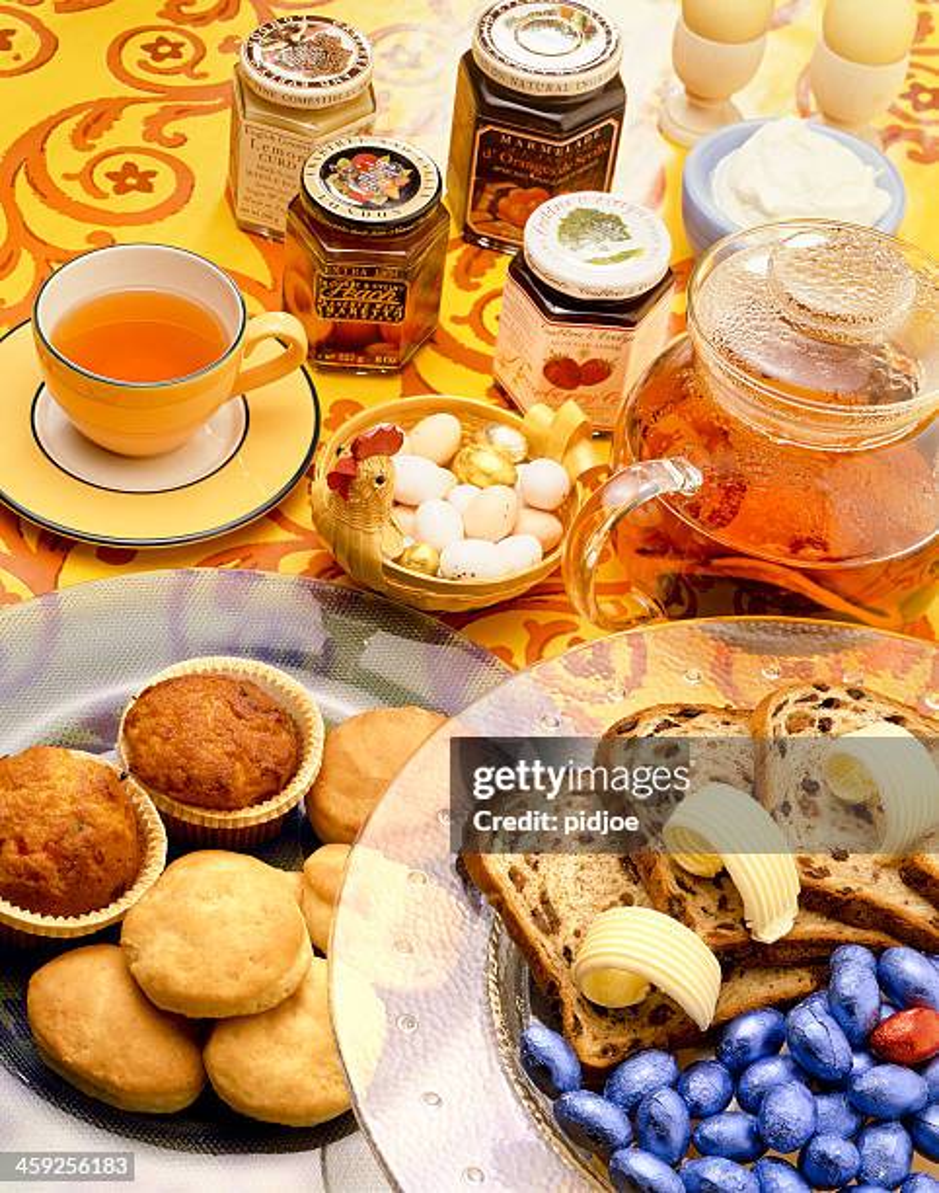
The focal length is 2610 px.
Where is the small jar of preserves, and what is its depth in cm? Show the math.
Position in the image: (585, 305)
Edges: (554, 406), (618, 195)
Size in the image = √((618 - 554)² + (406 - 195)²) = 220 px
True size ≈ 9.5 cm
Distance = focal length × true size / size in the image = 2610 × 9.5 / 220 = 112.7 cm
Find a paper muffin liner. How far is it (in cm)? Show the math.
Position in the image: (256, 813)
Edges: (209, 845), (275, 667)
Size in the image = √((275 - 209)² + (845 - 667)²) = 190 px
True size ≈ 7.3 cm
Distance = focal length × true size / size in the image = 2610 × 7.3 / 190 = 100.3 cm
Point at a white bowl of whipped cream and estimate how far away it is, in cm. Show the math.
Position in the image: (786, 180)
Edges: (682, 182), (901, 178)
Size in the image = √((901 - 682)² + (182 - 178)²) = 219 px
True size ≈ 10.1 cm
Distance = focal length × true size / size in the image = 2610 × 10.1 / 219 = 120.4 cm
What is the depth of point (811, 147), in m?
1.216
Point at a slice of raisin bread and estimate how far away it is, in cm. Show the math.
Position in the image: (562, 924)
Edges: (464, 862), (729, 1018)
Size in the image = √((729 - 464)² + (1018 - 862)²) = 308 px
True size ≈ 11.0 cm
Distance = focal length × true size / size in the image = 2610 × 11.0 / 308 = 93.2 cm
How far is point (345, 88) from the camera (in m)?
1.157
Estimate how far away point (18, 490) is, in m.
1.095
